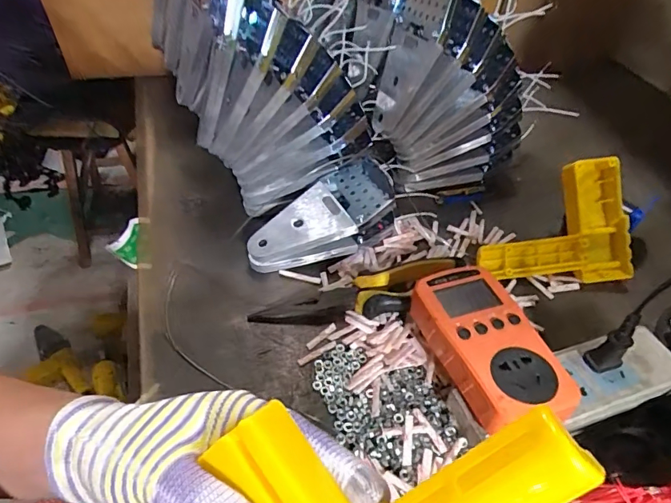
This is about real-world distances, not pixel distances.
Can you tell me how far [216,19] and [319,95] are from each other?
0.341 ft

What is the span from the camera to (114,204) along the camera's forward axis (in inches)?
60.24

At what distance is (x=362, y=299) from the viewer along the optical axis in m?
0.382

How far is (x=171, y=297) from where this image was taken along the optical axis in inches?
15.28

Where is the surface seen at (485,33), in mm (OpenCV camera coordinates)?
(132, -192, 404)

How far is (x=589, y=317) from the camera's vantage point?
40.6 centimetres

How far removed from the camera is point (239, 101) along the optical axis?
398 millimetres

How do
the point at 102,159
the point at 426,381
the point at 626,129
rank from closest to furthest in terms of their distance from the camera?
the point at 426,381, the point at 626,129, the point at 102,159

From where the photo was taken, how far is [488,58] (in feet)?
1.373

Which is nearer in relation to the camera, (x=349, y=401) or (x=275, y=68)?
(x=349, y=401)

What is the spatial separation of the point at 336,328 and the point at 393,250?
101 millimetres

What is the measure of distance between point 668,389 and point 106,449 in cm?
37.3

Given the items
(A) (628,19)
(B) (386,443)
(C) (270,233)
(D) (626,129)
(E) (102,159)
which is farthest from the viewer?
(E) (102,159)

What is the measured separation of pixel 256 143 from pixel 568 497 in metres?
0.359

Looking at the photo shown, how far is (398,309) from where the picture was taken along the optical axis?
38.5 centimetres

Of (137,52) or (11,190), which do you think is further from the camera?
(11,190)

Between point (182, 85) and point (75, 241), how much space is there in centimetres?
114.5

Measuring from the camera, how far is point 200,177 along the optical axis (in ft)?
1.669

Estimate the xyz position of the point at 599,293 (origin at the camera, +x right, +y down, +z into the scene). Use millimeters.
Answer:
(248, 40, 420)

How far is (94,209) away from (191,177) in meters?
1.179

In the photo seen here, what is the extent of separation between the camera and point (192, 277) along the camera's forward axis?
406mm

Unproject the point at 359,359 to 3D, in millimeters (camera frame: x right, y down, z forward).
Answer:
(20, 86, 357)

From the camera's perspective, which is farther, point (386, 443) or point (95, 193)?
point (95, 193)
